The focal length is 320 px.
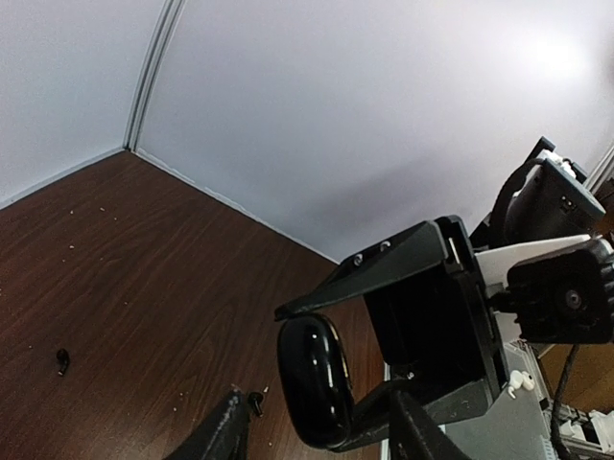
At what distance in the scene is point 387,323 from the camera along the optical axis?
180 mm

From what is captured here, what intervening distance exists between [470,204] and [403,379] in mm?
592

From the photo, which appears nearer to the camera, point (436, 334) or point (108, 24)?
point (436, 334)

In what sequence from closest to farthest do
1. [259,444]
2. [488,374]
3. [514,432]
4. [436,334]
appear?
[488,374], [436,334], [259,444], [514,432]

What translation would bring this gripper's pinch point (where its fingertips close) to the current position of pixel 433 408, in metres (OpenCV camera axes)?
(0.049, 0.019, 0.026)

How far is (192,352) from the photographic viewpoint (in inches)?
15.07

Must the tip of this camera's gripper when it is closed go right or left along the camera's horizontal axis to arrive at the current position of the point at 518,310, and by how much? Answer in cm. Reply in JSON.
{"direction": "right", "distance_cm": 8.3}

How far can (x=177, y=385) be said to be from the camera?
0.335 meters

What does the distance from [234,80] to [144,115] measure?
0.261 m

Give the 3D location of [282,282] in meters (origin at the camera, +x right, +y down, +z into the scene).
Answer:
(-0.059, 0.077, 0.580)

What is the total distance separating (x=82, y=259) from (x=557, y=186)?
55.0 centimetres

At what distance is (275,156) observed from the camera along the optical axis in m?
0.685

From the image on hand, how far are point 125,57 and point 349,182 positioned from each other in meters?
0.564

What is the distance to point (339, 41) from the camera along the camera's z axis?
1.812 feet

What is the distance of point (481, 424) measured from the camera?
0.493 m

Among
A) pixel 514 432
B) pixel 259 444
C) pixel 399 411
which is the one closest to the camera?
pixel 399 411

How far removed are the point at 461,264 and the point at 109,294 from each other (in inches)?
16.87

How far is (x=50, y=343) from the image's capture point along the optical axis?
280 mm

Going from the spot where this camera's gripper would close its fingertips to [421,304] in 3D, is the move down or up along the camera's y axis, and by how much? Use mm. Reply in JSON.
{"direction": "up", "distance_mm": 19}

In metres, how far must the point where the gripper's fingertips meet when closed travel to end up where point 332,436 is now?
0.015

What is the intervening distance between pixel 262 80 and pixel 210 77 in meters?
0.122

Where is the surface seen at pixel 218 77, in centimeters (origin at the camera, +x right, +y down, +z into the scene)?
(-21.1, -35.4, 62.0)

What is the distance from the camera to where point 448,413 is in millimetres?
121

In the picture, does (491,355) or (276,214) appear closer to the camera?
(491,355)

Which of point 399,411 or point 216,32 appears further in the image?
point 216,32

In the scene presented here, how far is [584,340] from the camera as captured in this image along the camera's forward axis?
0.085 m

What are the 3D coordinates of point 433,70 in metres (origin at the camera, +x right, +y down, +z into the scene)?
(0.231, -0.333, 0.545)
